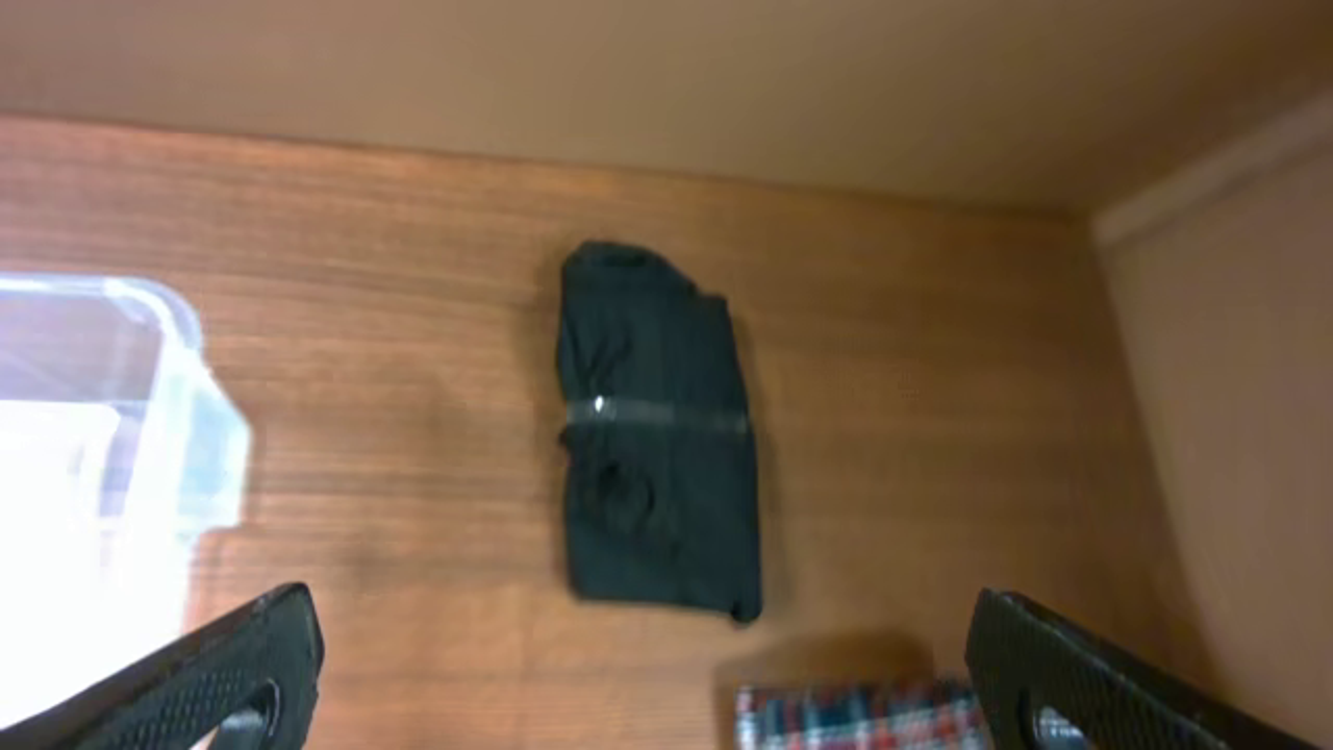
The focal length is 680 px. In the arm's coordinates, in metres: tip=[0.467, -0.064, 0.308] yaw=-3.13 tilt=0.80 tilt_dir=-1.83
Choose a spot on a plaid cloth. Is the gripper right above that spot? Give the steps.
Plaid cloth: at (923, 715)
Spot straight below the gripper: (512, 612)
Gap right in the picture ≈ 0.225 m
Gap up in the picture ≈ -0.053 m
Picture right, in the arm's axes = (cos(yaw), sin(yaw)) = (cos(-3.13), sin(-3.13)) = (-1.000, -0.012)
Picture up, in the arm's axes = (-sin(yaw), cos(yaw)) = (0.012, -1.000)
Move = gap right * picture right + gap up * picture up = 0.225 * (-1.000, -0.012) + (-0.053) * (0.012, -1.000) = (-0.226, 0.050) m
New position = tip + move = (0.467, -0.064) + (-0.226, 0.050) = (0.241, -0.014) m
Length of the move = sqrt((-0.226)^2 + 0.050^2) = 0.231 m
Lined up (within 0.02 m)? 0.231 >= 0.02, so no
